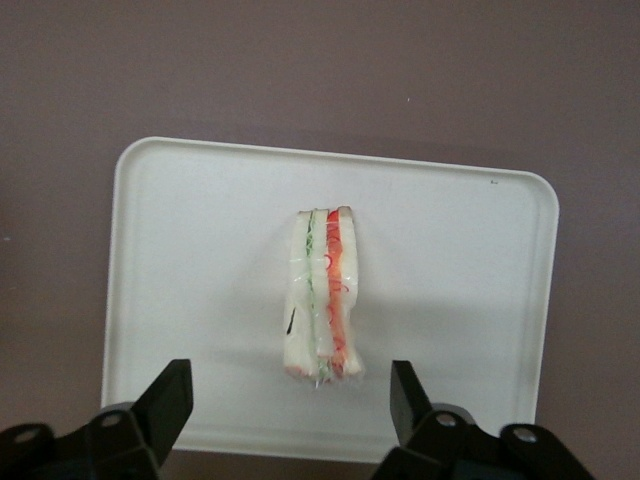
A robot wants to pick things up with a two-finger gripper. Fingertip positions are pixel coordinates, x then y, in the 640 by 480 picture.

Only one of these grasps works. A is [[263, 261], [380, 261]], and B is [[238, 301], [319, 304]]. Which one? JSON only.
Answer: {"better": "A", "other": "finger_hits_object"}

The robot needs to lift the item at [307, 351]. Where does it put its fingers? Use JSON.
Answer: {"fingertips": [[273, 287], [368, 285]]}

